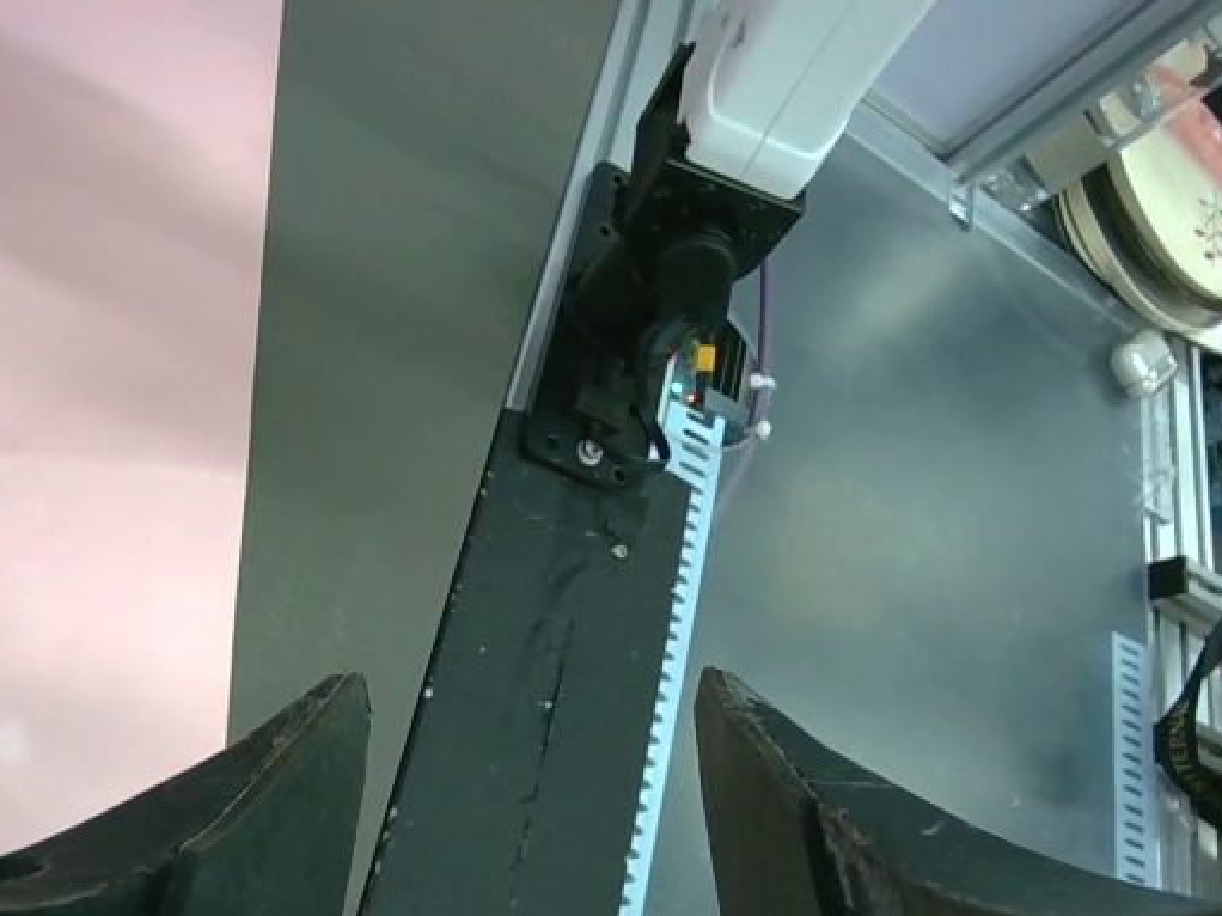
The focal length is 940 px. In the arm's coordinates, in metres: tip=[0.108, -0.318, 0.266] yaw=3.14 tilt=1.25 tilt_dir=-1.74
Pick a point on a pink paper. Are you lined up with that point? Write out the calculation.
Pink paper: pixel (1, 261)
Spot straight below the gripper: (253, 818)
Error right in the picture ~ -0.123 m
Error up in the picture ~ 0.214 m
Picture right, in the arm's axes = (cos(yaw), sin(yaw)) = (cos(3.14), sin(3.14)) = (-1.000, 0.002)
Picture up, in the arm's axes = (-sin(yaw), cos(yaw)) = (-0.002, -1.000)
Move = error right * picture right + error up * picture up = -0.123 * (-1.000, 0.002) + 0.214 * (-0.002, -1.000) = (0.123, -0.214) m
New position = tip + move = (0.108, -0.318) + (0.123, -0.214) = (0.231, -0.532) m
Distance to move = sqrt(0.123**2 + (-0.214)**2) = 0.247 m
Lined up (within 0.02 m)? 0.247 >= 0.02, so no
